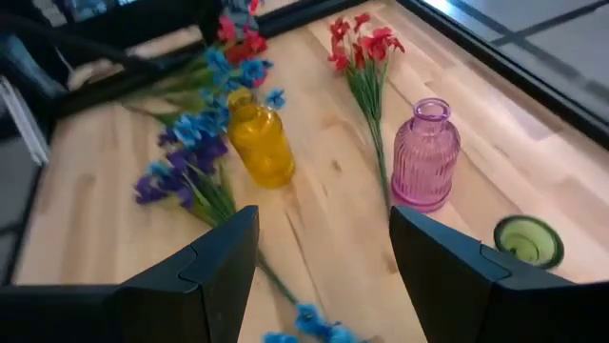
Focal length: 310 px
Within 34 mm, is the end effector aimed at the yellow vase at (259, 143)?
no
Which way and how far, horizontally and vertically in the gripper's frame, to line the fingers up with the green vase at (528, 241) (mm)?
Shift 128 mm right and 52 mm down.
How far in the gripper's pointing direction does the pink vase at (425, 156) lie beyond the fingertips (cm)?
17.6 cm or so.
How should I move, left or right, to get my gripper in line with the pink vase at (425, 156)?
Confirmed: right.
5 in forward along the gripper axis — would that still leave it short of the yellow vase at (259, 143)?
yes
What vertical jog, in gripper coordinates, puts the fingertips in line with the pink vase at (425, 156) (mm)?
The gripper should go 34 mm down.
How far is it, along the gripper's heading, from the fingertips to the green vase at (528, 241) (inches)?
I'd say 2.5 in.
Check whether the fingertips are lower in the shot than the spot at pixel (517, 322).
No.
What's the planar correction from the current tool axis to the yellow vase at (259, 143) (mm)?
It's 59 mm left and 40 mm down.
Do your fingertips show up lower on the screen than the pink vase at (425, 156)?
Yes.
